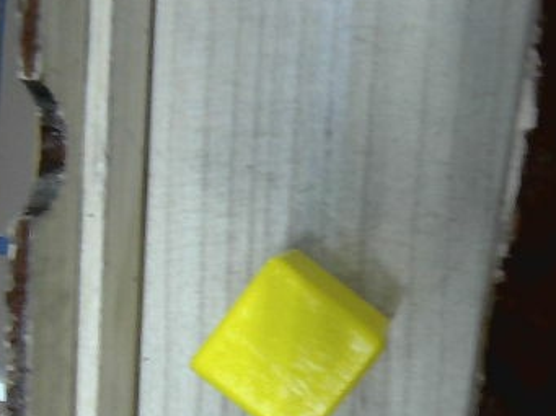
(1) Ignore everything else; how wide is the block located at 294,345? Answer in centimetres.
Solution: 4.9 centimetres
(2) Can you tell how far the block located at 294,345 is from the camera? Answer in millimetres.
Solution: 258 millimetres
